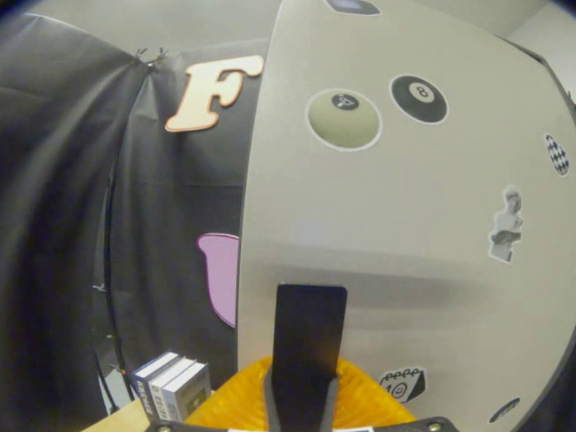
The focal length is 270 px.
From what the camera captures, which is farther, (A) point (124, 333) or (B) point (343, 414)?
(A) point (124, 333)

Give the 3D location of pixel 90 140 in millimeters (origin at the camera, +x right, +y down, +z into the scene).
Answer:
(-615, -298, 660)

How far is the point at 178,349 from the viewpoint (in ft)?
2.24

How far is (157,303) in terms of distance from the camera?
27.77 inches

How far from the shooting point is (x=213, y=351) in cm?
66.2

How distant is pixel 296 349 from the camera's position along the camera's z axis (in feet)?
0.37

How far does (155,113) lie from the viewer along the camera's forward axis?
76.0cm

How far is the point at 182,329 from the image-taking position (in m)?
0.69

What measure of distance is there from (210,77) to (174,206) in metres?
0.47

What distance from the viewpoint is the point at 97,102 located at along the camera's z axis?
0.64m

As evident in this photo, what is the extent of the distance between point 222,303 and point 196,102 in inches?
26.48

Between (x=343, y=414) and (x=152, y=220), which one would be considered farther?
(x=152, y=220)

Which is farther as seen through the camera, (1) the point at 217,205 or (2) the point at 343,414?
(1) the point at 217,205

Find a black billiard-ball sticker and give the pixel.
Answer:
(418,98)

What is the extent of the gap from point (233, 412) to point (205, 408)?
12mm

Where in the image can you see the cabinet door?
(413, 216)

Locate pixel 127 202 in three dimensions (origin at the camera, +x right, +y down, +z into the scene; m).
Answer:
(-0.493, -0.065, 0.739)

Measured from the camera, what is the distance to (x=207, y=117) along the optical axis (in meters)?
0.72

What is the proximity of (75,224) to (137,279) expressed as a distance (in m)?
0.29
